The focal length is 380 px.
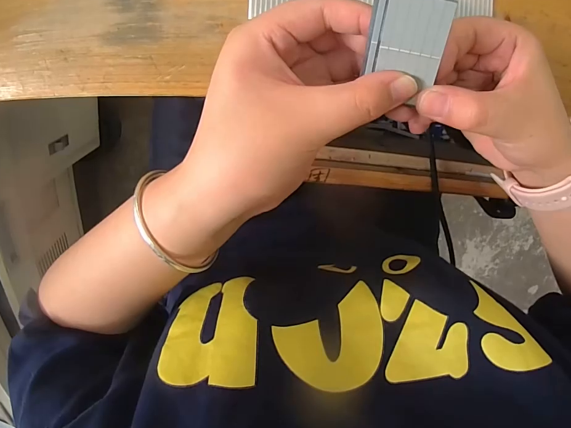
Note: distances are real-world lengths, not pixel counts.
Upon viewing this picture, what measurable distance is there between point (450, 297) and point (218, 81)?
0.181 meters

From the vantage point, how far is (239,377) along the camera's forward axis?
0.174 metres

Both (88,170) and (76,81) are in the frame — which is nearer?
(76,81)

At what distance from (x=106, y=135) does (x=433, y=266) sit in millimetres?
948

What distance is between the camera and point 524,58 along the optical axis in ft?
0.473

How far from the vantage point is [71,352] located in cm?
20.1

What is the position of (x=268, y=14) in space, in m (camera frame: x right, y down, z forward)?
(-0.010, -0.082, 0.140)

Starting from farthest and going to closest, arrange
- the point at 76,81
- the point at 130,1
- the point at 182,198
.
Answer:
the point at 76,81 > the point at 130,1 > the point at 182,198

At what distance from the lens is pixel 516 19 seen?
0.647 ft

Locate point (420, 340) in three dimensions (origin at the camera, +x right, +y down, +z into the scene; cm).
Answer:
(7.5, 7.5, 19.9)

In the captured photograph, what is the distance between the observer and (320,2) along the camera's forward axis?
138 millimetres

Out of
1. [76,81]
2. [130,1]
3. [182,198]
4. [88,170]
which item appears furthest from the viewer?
[88,170]

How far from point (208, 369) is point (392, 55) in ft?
0.552

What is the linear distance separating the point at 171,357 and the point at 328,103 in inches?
5.90

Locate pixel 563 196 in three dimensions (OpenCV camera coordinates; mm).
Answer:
(159, -8, 175)

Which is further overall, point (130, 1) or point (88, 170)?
point (88, 170)

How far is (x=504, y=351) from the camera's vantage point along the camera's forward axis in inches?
7.11

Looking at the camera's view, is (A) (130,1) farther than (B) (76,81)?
No

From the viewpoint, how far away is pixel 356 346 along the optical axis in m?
0.200

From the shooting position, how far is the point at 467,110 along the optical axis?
0.141 meters

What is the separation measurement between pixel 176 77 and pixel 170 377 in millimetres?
176

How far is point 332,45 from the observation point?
0.165 metres

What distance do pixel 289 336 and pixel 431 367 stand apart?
80mm
